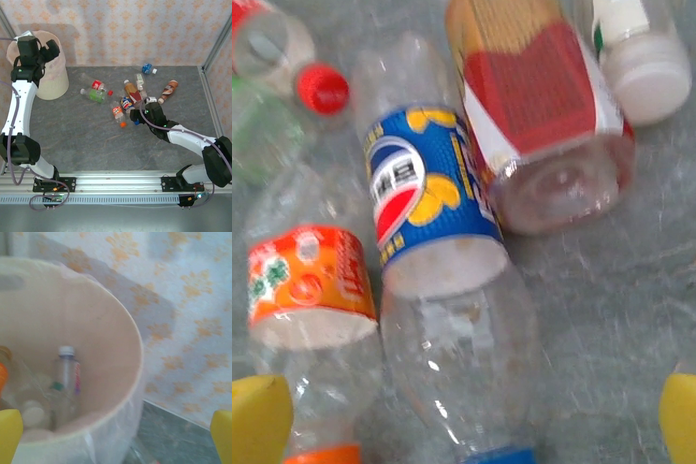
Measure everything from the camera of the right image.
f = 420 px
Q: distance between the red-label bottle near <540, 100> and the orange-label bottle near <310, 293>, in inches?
5.0

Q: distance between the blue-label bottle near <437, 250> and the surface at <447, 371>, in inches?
1.8

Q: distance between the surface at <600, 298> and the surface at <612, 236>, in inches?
1.3

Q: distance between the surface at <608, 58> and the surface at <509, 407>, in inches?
6.6

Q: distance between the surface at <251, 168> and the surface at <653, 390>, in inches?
10.3

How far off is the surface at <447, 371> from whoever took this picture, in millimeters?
157

